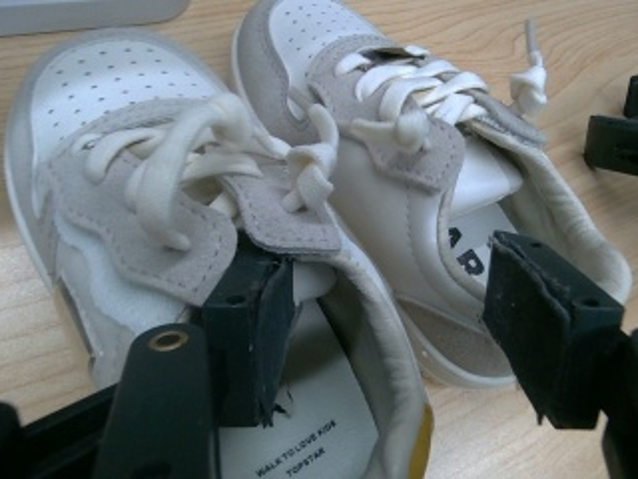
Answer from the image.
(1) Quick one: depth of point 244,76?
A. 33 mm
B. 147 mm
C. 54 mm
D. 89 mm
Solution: B
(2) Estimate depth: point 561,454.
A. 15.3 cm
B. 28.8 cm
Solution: A
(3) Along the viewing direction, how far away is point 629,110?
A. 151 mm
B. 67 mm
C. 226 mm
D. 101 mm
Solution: C
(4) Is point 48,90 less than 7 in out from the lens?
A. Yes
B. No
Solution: A
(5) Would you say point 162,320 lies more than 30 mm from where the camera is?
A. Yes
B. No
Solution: A
